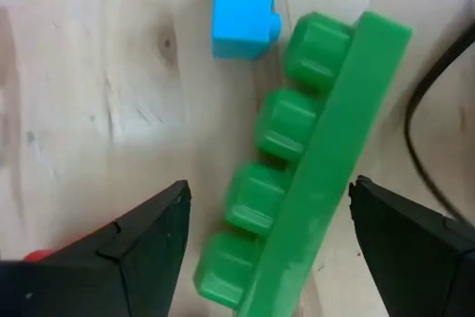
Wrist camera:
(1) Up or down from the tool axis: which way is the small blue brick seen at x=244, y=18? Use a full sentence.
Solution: For pointing at the small blue brick seen at x=244, y=18, the required vertical shift in the end effector's frame is up.
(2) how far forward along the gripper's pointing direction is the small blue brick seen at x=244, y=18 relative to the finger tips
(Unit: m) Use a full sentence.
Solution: In the gripper's forward direction, the gap from the tips to the small blue brick seen at x=244, y=18 measures 0.013 metres.
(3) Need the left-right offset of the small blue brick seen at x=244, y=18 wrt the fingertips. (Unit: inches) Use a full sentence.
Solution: Compared with the fingertips, the small blue brick seen at x=244, y=18 sits off to the side by 0.5 inches left.
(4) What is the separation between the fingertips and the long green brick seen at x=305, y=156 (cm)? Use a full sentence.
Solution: The long green brick seen at x=305, y=156 lies roughly 1.8 centimetres from the fingertips.
